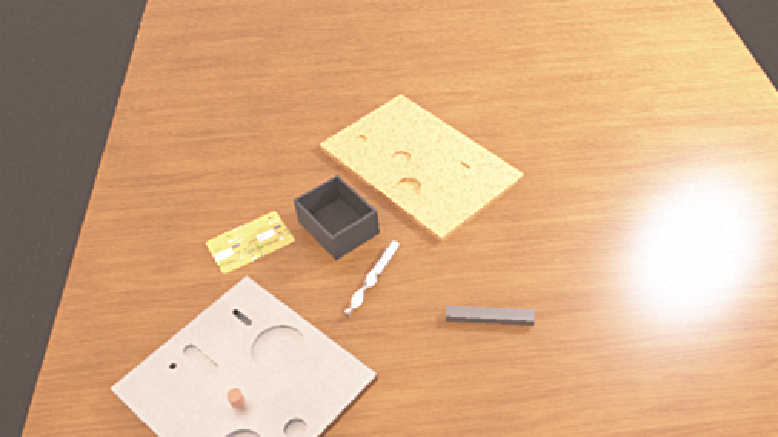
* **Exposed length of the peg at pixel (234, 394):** 0.6in
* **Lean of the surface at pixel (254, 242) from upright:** 90 deg
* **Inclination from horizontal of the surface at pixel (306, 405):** 0 deg
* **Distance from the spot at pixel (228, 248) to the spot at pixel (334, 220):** 4.8in
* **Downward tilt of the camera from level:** 48 deg
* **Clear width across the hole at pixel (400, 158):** 1.0in
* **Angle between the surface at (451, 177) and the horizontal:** 0 deg
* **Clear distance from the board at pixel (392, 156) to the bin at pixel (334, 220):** 1.3in
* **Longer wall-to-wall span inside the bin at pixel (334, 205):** 2.7in
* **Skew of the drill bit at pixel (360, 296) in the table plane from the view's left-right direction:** 61 deg
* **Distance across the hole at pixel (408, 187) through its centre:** 1.2in
